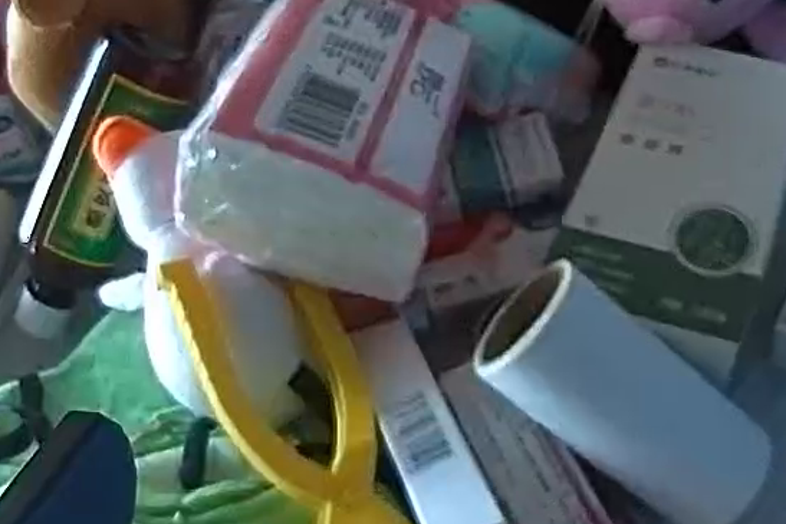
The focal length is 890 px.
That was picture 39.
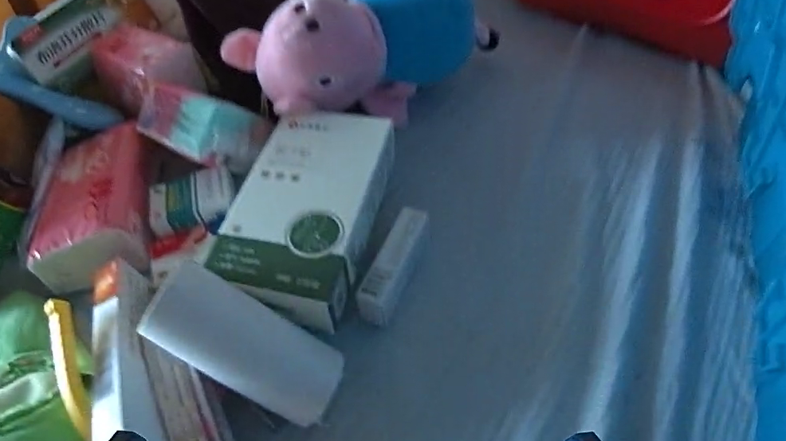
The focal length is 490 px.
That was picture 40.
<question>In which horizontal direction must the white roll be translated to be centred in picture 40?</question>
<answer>Right</answer>
